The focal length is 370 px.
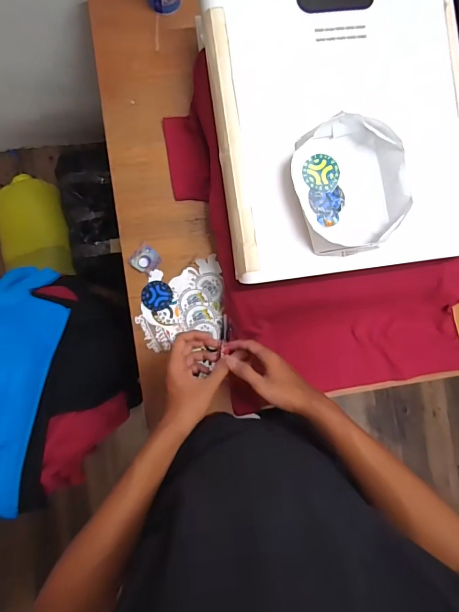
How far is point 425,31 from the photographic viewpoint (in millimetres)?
578

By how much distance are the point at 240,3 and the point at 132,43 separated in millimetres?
252

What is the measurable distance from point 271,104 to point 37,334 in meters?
0.667

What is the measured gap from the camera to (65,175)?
1.265 m

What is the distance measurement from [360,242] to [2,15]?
7.012ft

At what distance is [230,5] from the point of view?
0.562 meters

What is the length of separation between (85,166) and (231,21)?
2.955 ft

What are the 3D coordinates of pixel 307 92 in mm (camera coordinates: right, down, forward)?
(122, -334, 575)

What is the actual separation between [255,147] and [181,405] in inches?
15.45

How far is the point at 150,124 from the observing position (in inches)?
28.00

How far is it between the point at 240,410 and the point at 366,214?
0.413 meters

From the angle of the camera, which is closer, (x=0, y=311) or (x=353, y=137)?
(x=353, y=137)

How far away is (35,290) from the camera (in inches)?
33.39

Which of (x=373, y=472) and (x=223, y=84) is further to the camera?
(x=223, y=84)

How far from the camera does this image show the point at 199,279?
0.708m

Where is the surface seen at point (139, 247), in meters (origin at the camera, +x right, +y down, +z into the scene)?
(-0.166, -0.108, 0.689)

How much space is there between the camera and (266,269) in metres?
0.571

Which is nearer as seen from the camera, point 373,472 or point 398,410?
point 373,472

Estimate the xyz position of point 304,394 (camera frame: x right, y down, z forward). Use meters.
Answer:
(0.105, 0.124, 0.525)

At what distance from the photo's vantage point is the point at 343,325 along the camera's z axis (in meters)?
0.717

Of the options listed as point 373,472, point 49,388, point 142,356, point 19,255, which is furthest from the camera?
point 19,255

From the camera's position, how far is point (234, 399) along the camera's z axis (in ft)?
2.363

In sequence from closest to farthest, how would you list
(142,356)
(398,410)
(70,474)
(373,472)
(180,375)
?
(373,472)
(180,375)
(142,356)
(70,474)
(398,410)
